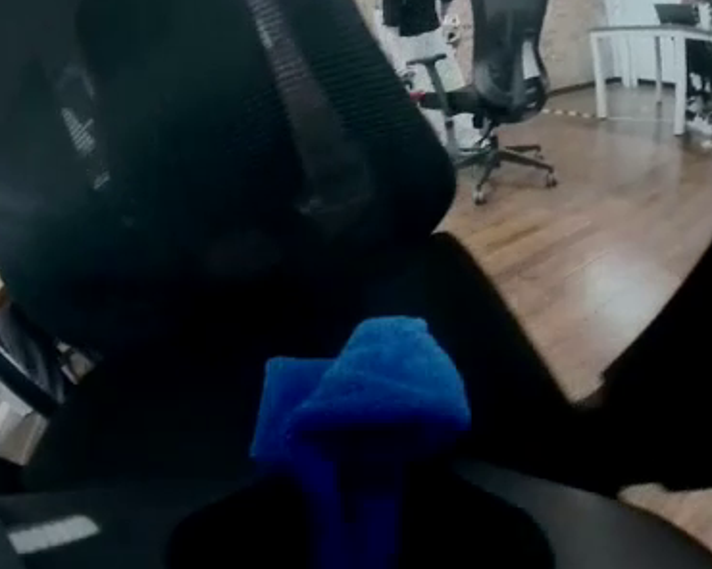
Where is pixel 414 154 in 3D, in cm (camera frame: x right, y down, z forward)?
(3.8, -8.6, 18.3)

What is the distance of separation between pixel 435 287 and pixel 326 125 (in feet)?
0.398

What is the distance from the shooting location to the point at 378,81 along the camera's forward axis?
0.151 meters

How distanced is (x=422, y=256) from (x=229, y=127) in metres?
0.155

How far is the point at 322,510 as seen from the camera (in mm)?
78

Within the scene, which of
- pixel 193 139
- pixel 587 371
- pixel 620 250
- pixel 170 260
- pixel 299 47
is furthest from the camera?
pixel 620 250

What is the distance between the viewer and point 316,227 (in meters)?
0.220

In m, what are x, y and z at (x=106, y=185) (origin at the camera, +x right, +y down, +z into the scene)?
(-0.194, -0.080, 0.184)

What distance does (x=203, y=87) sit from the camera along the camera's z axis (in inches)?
6.06

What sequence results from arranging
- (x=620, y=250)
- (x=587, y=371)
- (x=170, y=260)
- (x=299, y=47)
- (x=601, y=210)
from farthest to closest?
(x=601, y=210), (x=620, y=250), (x=587, y=371), (x=170, y=260), (x=299, y=47)

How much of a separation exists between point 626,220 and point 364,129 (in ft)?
4.130

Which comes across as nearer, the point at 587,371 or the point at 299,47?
the point at 299,47

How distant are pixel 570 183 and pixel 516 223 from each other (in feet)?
1.531

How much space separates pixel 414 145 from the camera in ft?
0.585

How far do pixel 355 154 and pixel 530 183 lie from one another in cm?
146.7

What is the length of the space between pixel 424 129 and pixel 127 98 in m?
0.203

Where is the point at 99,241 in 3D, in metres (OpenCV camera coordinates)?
(-0.225, -0.041, 0.209)

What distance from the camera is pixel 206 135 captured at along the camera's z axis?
172 mm

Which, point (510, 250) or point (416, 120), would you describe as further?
point (510, 250)

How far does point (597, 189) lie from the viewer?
1.072m

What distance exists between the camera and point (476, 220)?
1202 millimetres

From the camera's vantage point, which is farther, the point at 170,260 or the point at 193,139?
the point at 170,260

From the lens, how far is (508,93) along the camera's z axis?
3.239 feet
